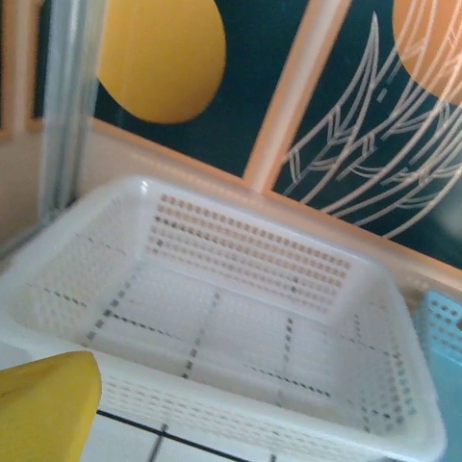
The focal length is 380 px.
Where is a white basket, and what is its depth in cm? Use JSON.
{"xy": [228, 324], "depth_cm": 43.7}
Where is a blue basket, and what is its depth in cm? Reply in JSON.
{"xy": [454, 336], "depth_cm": 53.7}
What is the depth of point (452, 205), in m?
0.511
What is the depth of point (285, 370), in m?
0.416
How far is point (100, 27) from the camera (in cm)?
44.7
